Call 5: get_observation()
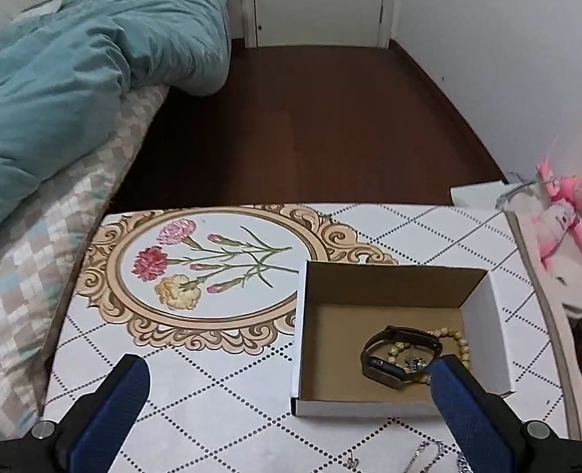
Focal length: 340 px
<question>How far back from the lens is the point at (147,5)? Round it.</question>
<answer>I'd say 90 cm.</answer>
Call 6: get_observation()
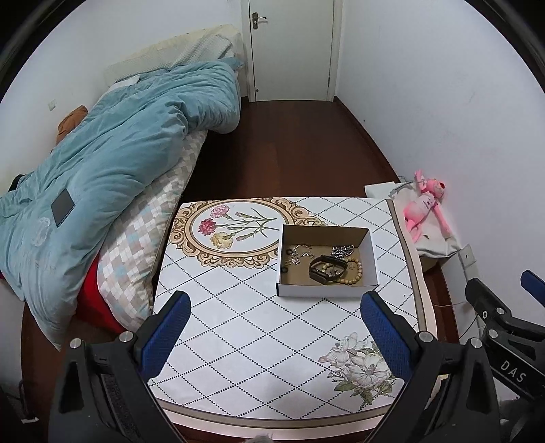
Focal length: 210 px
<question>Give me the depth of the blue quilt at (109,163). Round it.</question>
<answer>I'd estimate 39 cm.</answer>
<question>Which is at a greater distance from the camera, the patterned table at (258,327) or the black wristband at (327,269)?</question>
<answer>The black wristband lies farther out.</answer>
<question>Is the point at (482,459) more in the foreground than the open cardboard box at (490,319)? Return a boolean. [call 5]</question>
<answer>True</answer>
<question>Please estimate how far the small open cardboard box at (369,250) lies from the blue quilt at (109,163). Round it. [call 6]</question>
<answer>I'd say 64 cm.</answer>
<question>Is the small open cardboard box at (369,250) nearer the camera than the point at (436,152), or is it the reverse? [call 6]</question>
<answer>That's the small open cardboard box at (369,250).</answer>
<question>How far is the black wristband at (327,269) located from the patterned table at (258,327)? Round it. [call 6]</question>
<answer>About 18 cm, straight-line.</answer>
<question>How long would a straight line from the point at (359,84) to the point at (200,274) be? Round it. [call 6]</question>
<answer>Approximately 180 cm.</answer>
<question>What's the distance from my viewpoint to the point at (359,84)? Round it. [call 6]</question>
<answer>Estimated at 131 cm.</answer>
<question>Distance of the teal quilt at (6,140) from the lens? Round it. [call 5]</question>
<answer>The depth is 32 cm.</answer>
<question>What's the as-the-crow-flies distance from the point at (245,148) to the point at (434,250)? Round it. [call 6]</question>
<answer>~132 cm</answer>
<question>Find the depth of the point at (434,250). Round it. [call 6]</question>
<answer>About 66 cm from the camera.</answer>
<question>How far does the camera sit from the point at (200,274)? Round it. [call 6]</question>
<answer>Somewhere near 41 cm.</answer>
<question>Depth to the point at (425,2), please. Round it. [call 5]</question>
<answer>The point at (425,2) sits about 137 cm away.</answer>
